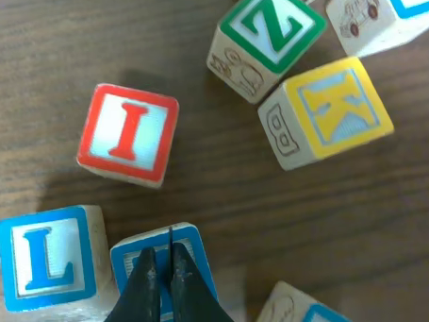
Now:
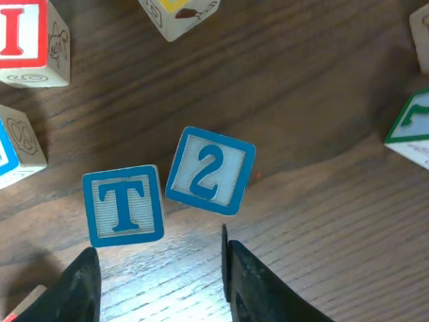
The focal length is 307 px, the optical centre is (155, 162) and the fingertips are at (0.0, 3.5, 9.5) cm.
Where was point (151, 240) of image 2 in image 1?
out of view
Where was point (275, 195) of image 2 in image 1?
out of view
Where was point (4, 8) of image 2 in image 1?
[126, 103]
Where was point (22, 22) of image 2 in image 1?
[143, 123]
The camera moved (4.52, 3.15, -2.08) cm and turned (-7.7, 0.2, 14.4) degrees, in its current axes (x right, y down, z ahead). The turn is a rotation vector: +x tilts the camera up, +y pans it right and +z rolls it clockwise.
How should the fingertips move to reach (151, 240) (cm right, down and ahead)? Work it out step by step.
In image 1: out of view, so can't triangulate
Depth ~ 12.0 cm
Right of the camera = (x - centre x) * depth / focal length = (151 - 155) * 12.0 / 307 = -0.2 cm
Down from the camera = (y - centre y) * depth / focal length = (240 - 162) * 12.0 / 307 = 3.0 cm
Offset = (right, down, depth) - fingertips = (-0.2, 3.0, 12.0) - (0.0, 3.5, 9.5) = (-0.2, -0.5, 2.5) cm
Would the fingertips close on that exact spot? no
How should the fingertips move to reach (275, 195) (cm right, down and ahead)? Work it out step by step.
In image 1: out of view, so can't triangulate
Depth ~ 15.0 cm
Right of the camera = (x - centre x) * depth / focal length = (275 - 155) * 15.0 / 307 = 5.9 cm
Down from the camera = (y - centre y) * depth / focal length = (195 - 162) * 15.0 / 307 = 1.6 cm
Offset = (right, down, depth) - fingertips = (5.9, 1.6, 15.0) - (0.0, 3.5, 9.5) = (5.9, -1.9, 5.5) cm
Would the fingertips close on that exact spot? no
